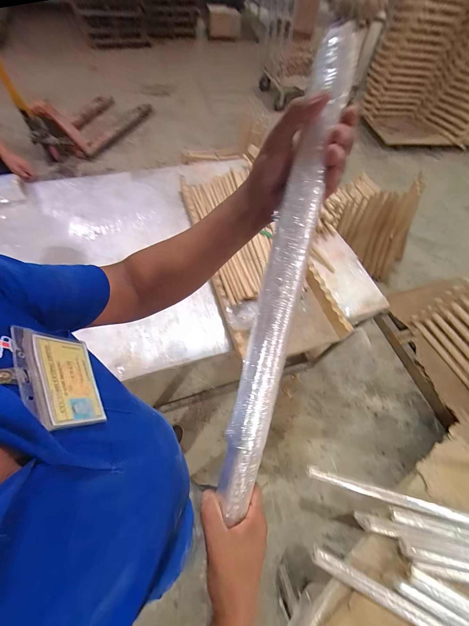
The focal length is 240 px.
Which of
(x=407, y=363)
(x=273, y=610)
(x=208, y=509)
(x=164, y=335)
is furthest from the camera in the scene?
(x=407, y=363)

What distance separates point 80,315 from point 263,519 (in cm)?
35.7

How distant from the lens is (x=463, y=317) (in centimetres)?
135.8

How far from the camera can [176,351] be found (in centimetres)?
73.6

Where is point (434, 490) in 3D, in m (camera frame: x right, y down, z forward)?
(0.827, 0.731, 0.999)

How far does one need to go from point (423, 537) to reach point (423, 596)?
16.2 centimetres

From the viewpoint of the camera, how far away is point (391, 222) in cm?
142.3

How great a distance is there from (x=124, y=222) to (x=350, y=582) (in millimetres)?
1586

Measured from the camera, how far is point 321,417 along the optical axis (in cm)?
142.1

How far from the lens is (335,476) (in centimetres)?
100.7

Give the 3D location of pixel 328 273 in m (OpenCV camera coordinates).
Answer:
(0.347, -0.146, 0.891)

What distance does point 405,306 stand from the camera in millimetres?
1517

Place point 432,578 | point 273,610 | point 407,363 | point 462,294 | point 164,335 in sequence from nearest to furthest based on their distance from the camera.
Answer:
point 164,335 → point 432,578 → point 273,610 → point 462,294 → point 407,363

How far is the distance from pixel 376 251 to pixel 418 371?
81.1cm

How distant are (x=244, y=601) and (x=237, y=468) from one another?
125 millimetres

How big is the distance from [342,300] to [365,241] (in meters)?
0.95

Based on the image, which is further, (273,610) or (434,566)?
(273,610)

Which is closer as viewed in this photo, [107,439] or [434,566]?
[107,439]

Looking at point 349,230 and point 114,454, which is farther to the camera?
point 349,230

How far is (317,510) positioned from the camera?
3.731ft

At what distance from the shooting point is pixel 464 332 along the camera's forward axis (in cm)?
136.4

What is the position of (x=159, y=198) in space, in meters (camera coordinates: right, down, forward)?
(-0.345, -0.523, 1.109)

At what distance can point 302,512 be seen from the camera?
112.8 cm
